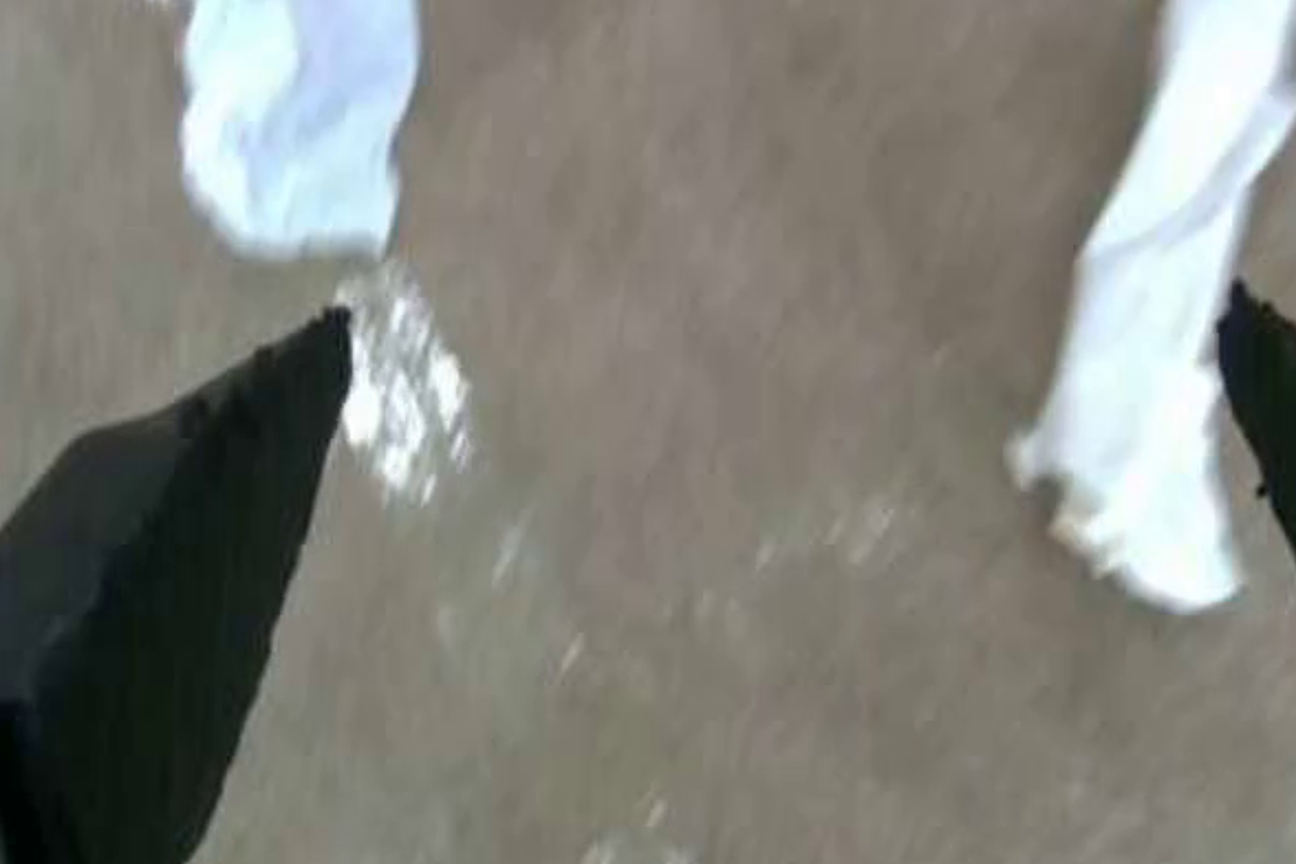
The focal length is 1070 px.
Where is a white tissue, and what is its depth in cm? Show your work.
Pixel: (303, 56)
Edges: (188, 90), (411, 93)
Size in pixels = sqrt((411 - 188)^2 + (93 - 90)^2) = 223 px
Physical size ≈ 8.4 cm
Depth = focal length * physical size / size in pixels = 1070 * 8.4 / 223 = 40.3 cm
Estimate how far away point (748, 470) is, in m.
0.399
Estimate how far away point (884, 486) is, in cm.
40.5
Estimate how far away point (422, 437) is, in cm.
38.6
